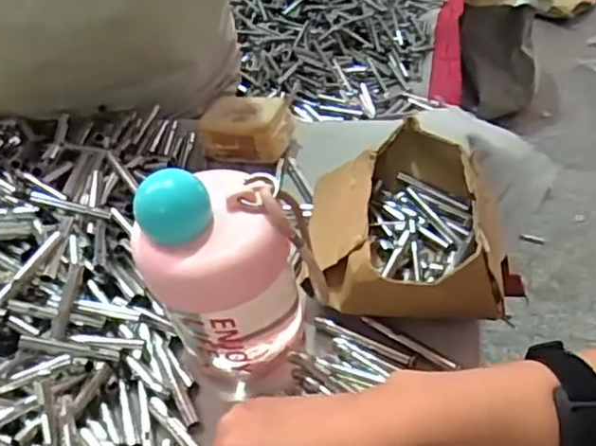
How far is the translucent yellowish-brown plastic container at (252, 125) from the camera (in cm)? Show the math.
Edges: (198, 129), (293, 129)
True size ≈ 9.0 cm
Size in pixels = 293 - 198 = 95 px
Focal length ≈ 640 px
Depth = focal length × true size / size in pixels = 640 × 9.0 / 95 = 60.6 cm
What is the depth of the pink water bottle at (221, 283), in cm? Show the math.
Edges: (227, 169), (227, 401)
True size ≈ 14.8 cm
Size in pixels = 401 - 169 = 232 px
Depth = focal length × true size / size in pixels = 640 × 14.8 / 232 = 40.8 cm
